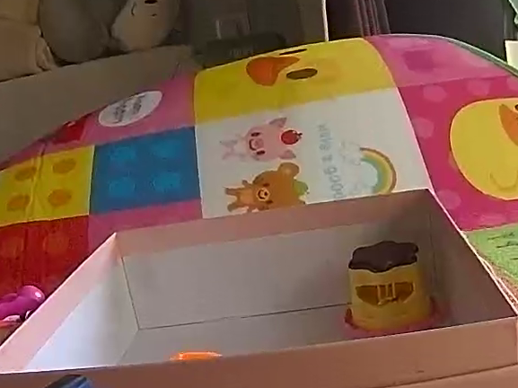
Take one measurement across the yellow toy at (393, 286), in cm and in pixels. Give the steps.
Actual size ≈ 4.3 cm
Opposite edges: (347, 286), (428, 286)
Apparent size = 428 − 347 = 81 px
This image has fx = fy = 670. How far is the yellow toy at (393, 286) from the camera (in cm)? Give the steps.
Depth = focal length × actual size ÷ apparent size = 670 × 4.3 ÷ 81 = 35.6 cm
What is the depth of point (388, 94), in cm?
63.6
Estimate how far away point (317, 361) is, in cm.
21.0
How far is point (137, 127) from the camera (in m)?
0.637
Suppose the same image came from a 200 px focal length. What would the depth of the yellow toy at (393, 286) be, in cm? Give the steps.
Depth = focal length × actual size ÷ apparent size = 200 × 4.3 ÷ 81 = 10.6 cm
